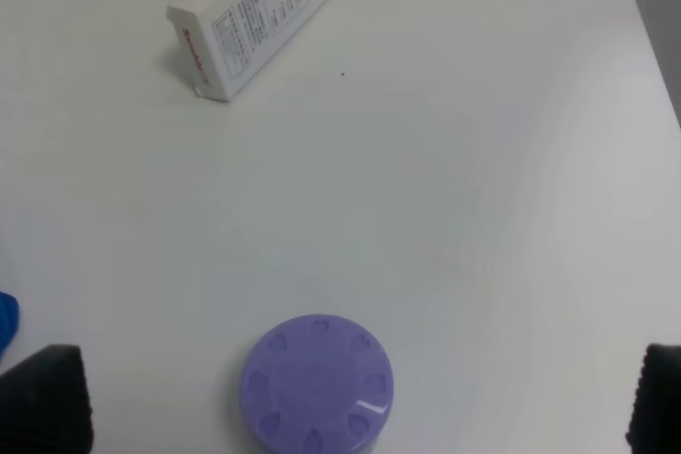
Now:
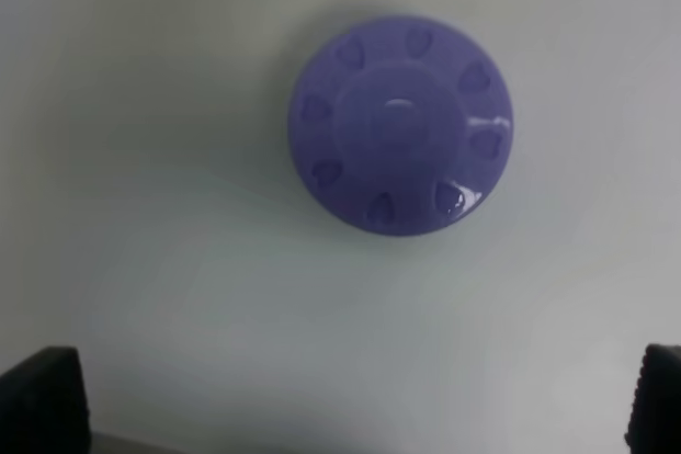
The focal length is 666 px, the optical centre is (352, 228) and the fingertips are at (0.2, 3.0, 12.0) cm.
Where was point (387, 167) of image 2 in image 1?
[312, 409]
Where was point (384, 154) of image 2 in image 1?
[308, 400]
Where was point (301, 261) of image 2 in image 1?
out of view
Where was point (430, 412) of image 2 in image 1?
out of view
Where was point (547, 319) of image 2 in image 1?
out of view
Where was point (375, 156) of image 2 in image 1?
[302, 403]
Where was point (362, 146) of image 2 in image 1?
[292, 398]
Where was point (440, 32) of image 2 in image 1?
[333, 320]
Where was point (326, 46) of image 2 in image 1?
[260, 341]
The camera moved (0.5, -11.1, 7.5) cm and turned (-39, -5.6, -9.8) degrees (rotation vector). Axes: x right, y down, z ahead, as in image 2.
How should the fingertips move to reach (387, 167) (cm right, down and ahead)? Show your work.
In image 1: (312, 409)
Lens distortion: small
With the camera's turn undone = (312, 409) rotated by (39, 5.6, 9.8) degrees = (389, -68)
Parallax in y = -68 - 167 = -235 px
Pixels from centre = -68 - 228 = -296 px
Depth = (focal length × move down - pixels from centre × move ahead) / parallax = (666 × (-11.1) - (-296) × 7.5) / (-235) = (-7392.6 - (-2220)) / (-235) = -5172.6 / (-235) = 22.0 cm
Right of the camera = (x - centre x) × depth / focal length = (387 - 352) × 22.0 / 666 = 1.2 cm
Down from the camera = (y - centre y) × depth / focal length = (167 - 228) × 22.0 / 666 = -2.0 cm
From the fingertips = (right, down, depth) - fingertips = (1.2, -2.0, 22.0) - (0.2, 3.0, 12.0) = (1.0, -5.0, 10.0) cm
Would closing now pinch that exact spot? no
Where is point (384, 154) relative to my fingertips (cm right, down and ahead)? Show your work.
In image 1: (308, 400)
Lens distortion: small
With the camera's turn undone = (308, 400) rotated by (39, 5.6, 9.8) degrees = (386, -79)
Parallax in y = -79 - 154 = -233 px
Pixels from centre = -79 - 228 = -307 px
Depth = (focal length × move down - pixels from centre × move ahead) / parallax = (666 × (-11.1) - (-307) × 7.5) / (-233) = (-7392.6 - (-2302.5)) / (-233) = -5090.1 / (-233) = 21.8 cm
Right of the camera = (x - centre x) × depth / focal length = (384 - 352) × 21.8 / 666 = 1.0 cm
Down from the camera = (y - centre y) × depth / focal length = (154 - 228) × 21.8 / 666 = -2.4 cm
From the fingertips = (right, down, depth) - fingertips = (1.0, -2.4, 21.8) - (0.2, 3.0, 12.0) = (0.8, -5.4, 9.8) cm
Would closing now pinch that exact spot? no
